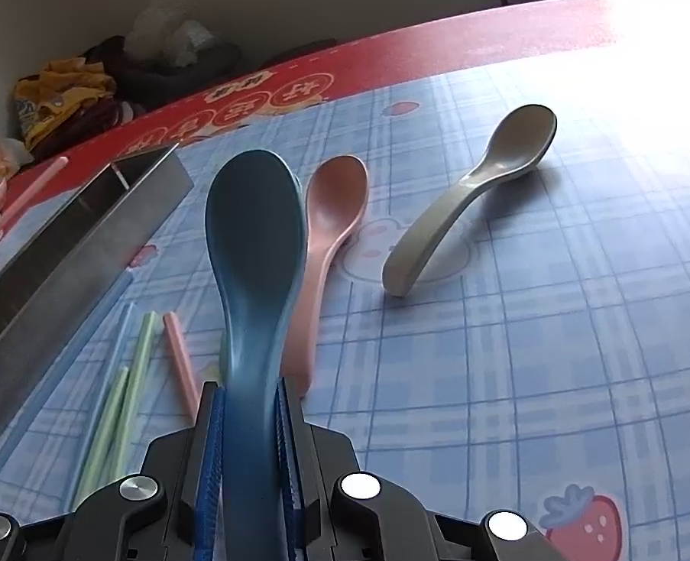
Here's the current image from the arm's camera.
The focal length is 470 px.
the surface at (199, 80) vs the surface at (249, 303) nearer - The surface at (249, 303)
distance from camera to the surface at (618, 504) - 11 cm
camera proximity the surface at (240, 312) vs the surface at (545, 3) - The surface at (240, 312)
